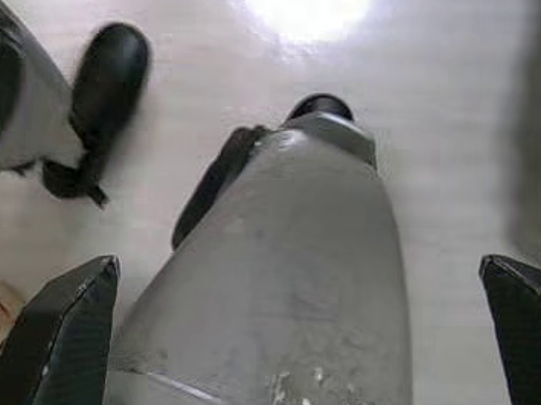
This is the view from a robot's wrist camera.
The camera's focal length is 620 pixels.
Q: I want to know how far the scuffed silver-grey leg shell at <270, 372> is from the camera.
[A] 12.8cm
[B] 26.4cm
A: [A]
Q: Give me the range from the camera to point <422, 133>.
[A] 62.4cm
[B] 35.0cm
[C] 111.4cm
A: [A]
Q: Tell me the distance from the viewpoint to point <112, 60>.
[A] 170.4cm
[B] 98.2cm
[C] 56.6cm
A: [C]
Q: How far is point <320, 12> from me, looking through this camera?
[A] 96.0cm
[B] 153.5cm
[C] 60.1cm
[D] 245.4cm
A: [C]
